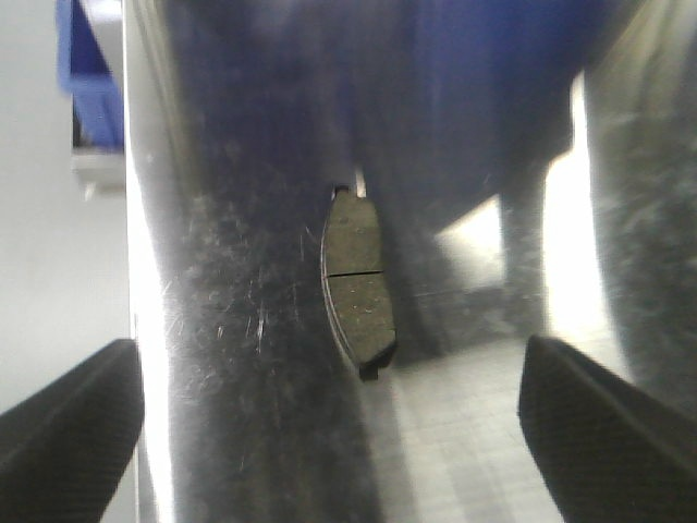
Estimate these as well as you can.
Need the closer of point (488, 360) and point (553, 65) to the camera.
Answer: point (488, 360)
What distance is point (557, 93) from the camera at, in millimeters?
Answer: 379
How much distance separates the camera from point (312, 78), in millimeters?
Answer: 367
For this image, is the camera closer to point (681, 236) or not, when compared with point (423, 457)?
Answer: Nope.
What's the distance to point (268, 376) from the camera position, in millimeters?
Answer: 279
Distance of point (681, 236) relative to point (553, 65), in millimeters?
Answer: 147
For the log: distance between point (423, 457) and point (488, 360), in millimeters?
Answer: 63
